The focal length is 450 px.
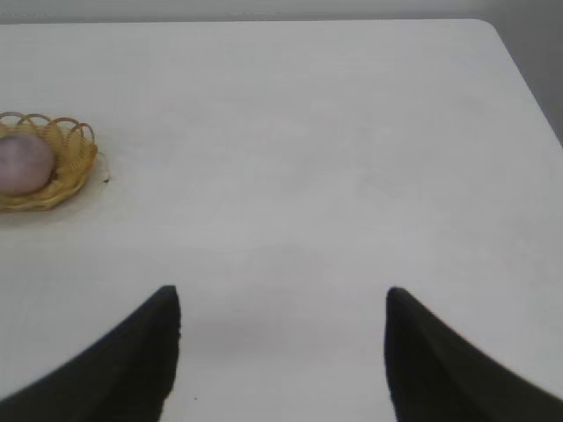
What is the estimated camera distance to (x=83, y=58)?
0.61 m

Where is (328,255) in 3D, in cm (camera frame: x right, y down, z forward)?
(3.9, 4.8, 39.6)

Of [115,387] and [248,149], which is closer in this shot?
[115,387]

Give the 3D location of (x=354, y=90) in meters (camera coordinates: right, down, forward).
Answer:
(0.085, -0.136, 0.551)

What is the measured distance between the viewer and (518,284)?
1.228 feet

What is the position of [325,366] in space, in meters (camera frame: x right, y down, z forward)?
(0.031, 0.121, 0.333)

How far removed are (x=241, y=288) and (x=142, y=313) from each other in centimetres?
27.8

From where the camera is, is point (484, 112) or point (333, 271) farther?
point (484, 112)

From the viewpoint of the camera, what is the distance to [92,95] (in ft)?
1.81

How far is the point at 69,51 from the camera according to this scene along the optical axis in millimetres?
619

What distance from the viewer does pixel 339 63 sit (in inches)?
23.17

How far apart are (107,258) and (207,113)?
21.0 cm

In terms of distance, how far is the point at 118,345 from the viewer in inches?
3.48

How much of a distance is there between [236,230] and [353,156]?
0.15m

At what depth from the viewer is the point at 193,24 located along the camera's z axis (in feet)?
2.17

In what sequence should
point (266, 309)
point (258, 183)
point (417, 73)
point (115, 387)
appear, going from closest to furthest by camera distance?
point (115, 387) → point (266, 309) → point (258, 183) → point (417, 73)

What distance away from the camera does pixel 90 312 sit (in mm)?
365

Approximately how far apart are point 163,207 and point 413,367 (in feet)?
1.21

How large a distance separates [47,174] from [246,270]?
21.7 centimetres

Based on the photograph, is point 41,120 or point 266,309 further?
point 41,120

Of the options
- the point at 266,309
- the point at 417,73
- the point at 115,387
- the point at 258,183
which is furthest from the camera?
the point at 417,73

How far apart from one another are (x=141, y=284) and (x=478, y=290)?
0.914ft

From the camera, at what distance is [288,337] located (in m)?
0.35
